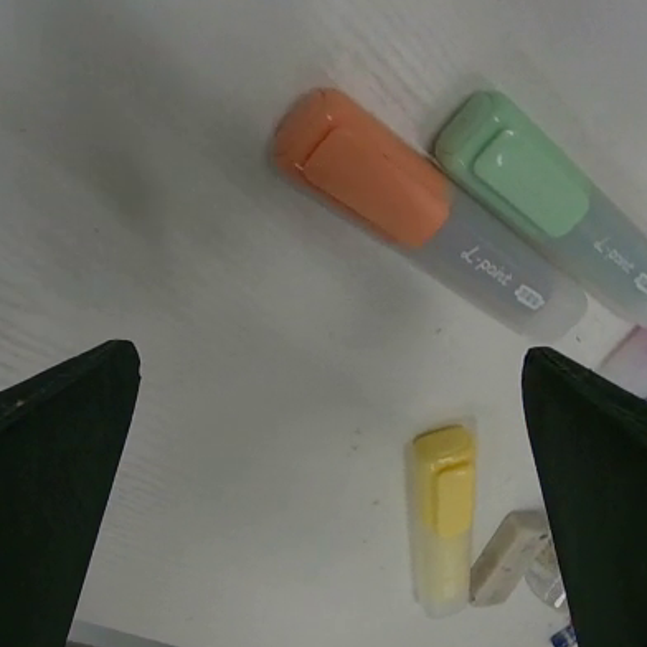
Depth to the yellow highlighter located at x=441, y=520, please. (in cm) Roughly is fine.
24 centimetres.

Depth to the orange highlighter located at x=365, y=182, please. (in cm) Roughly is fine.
15 centimetres.

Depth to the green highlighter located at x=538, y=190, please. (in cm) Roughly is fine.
17 centimetres.

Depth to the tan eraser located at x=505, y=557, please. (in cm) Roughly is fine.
29 centimetres.

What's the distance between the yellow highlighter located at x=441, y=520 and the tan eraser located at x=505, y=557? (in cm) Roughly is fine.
6 centimetres.

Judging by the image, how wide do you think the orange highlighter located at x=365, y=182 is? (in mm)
21 millimetres.

